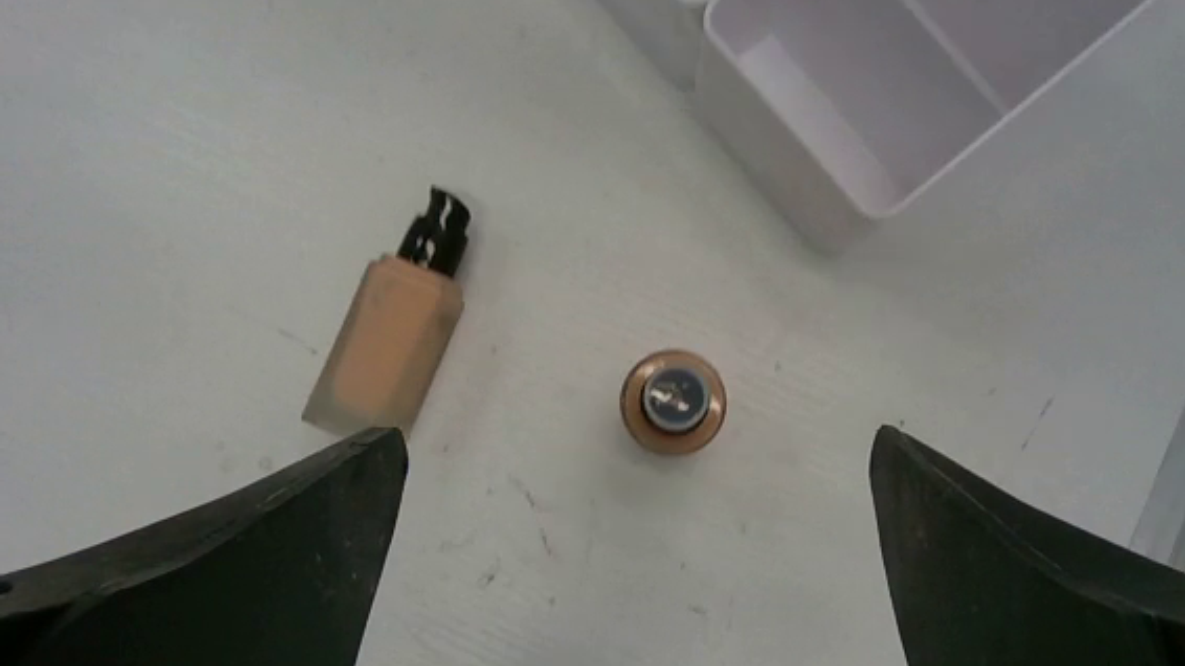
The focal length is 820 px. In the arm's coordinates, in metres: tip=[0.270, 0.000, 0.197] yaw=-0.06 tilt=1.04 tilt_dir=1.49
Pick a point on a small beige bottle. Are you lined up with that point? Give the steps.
Small beige bottle: pixel (671, 403)
Where the gripper would land if lowered vertically: (639, 465)
Gap right in the picture: about 0.009 m
Gap up in the picture: about 0.016 m
Picture right, in the arm's axes = (cos(yaw), sin(yaw)) = (cos(-0.06), sin(-0.06)) = (0.998, -0.060)
Picture up, in the arm's axes = (-sin(yaw), cos(yaw)) = (0.060, 0.998)
Move = gap right * picture right + gap up * picture up = 0.009 * (0.998, -0.060) + 0.016 * (0.060, 0.998) = (0.010, 0.015) m
Target = tip + move = (0.270, 0.000) + (0.010, 0.015) = (0.280, 0.015) m
Length of the move = sqrt(0.010^2 + 0.015^2) = 0.018 m
Lined up (within 0.02 m)? 0.018 < 0.02, so yes
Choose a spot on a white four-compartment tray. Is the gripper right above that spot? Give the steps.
White four-compartment tray: pixel (786, 176)
Where the gripper would land if lowered vertically: (639, 465)
Gap right in the picture: about 0.054 m
Gap up in the picture: about 0.107 m
Picture right, in the arm's axes = (cos(yaw), sin(yaw)) = (cos(-0.06), sin(-0.06)) = (0.998, -0.060)
Picture up, in the arm's axes = (-sin(yaw), cos(yaw)) = (0.060, 0.998)
Move = gap right * picture right + gap up * picture up = 0.054 * (0.998, -0.060) + 0.107 * (0.060, 0.998) = (0.060, 0.104) m
Target = tip + move = (0.270, 0.000) + (0.060, 0.104) = (0.330, 0.104) m
Length of the move = sqrt(0.060^2 + 0.104^2) = 0.120 m
Lined up (within 0.02 m)? 0.120 >= 0.02, so no
